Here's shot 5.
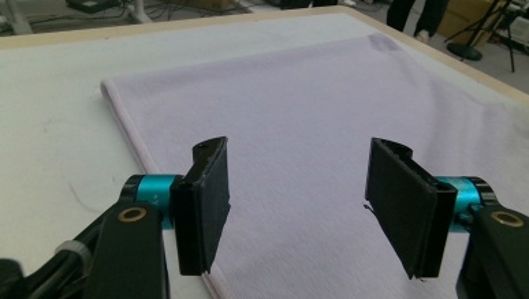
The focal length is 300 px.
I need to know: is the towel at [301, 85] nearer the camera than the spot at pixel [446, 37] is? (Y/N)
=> Y
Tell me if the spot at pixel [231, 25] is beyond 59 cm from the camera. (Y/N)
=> N
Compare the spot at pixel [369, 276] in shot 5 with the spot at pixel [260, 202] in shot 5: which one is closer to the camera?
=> Comparing the spot at pixel [369, 276] in shot 5 with the spot at pixel [260, 202] in shot 5, the nearer to the camera is the spot at pixel [369, 276] in shot 5.
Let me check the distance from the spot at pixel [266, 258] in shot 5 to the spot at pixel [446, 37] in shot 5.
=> The spot at pixel [446, 37] in shot 5 lies at a distance from the spot at pixel [266, 258] in shot 5 of about 295.3 cm.
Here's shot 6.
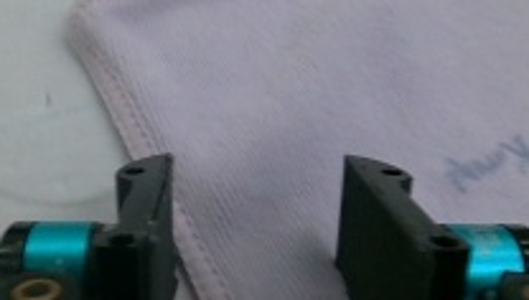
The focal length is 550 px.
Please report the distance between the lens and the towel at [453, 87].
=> In this image, the depth of the towel at [453, 87] is roughly 14.2 cm.
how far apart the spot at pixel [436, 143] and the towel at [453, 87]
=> The towel at [453, 87] lies at a distance from the spot at pixel [436, 143] of about 2.3 cm.
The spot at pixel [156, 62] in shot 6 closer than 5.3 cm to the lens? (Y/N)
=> N
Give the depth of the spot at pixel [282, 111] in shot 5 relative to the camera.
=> The distance from the camera to the spot at pixel [282, 111] in shot 5 is 27.4 cm.
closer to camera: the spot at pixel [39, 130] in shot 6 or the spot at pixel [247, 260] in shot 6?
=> Comparing the spot at pixel [39, 130] in shot 6 and the spot at pixel [247, 260] in shot 6, the smaller distance from the camera belongs to the spot at pixel [247, 260] in shot 6.
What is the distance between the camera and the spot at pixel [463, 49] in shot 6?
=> The picture puts the spot at pixel [463, 49] in shot 6 at a depth of 15.4 cm.
